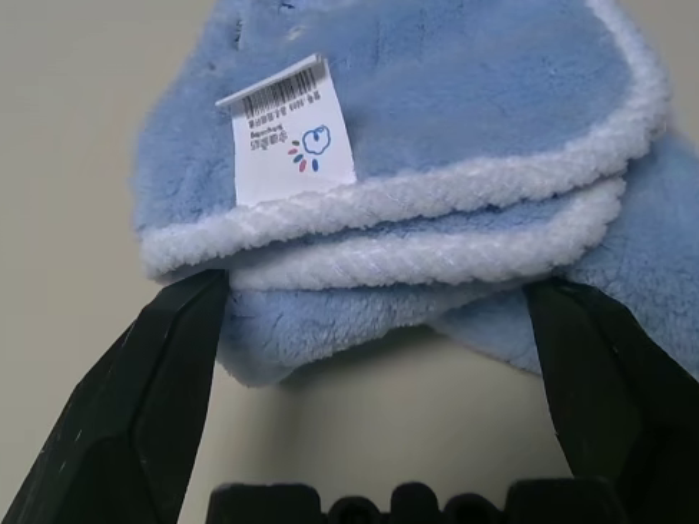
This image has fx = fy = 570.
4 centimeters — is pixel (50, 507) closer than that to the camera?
No
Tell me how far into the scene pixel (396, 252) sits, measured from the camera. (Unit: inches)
About 4.5 inches.
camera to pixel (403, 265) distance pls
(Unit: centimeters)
About 11.4 centimeters.
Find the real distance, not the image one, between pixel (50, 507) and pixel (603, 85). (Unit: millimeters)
Approximately 124 millimeters.
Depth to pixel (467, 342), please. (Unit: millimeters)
161 millimeters, roughly.
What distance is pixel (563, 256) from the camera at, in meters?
0.112 meters.
